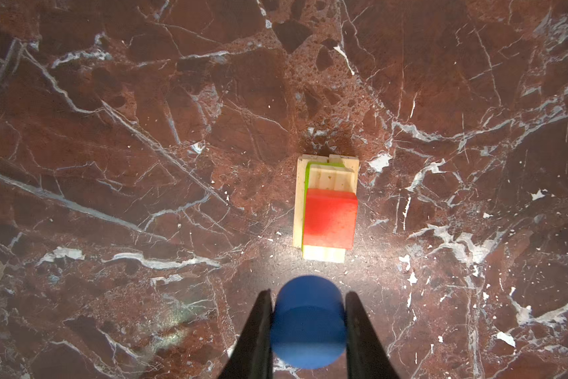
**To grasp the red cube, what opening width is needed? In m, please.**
About 0.030 meters

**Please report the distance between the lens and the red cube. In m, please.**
About 0.129 meters

